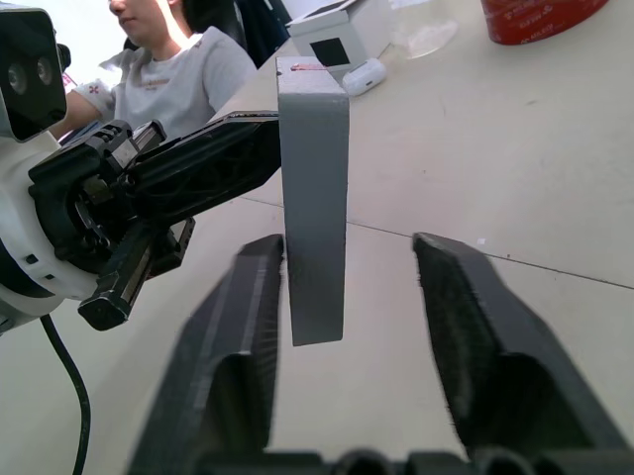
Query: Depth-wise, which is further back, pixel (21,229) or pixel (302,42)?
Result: pixel (302,42)
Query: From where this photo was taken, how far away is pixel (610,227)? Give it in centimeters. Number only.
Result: 21.7
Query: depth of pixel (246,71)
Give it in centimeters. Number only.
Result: 94.0
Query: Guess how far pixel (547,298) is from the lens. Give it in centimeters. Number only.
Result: 20.9
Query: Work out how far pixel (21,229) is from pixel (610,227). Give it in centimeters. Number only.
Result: 28.5
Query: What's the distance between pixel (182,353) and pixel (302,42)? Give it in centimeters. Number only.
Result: 58.4
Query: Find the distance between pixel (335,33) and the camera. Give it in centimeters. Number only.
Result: 52.1
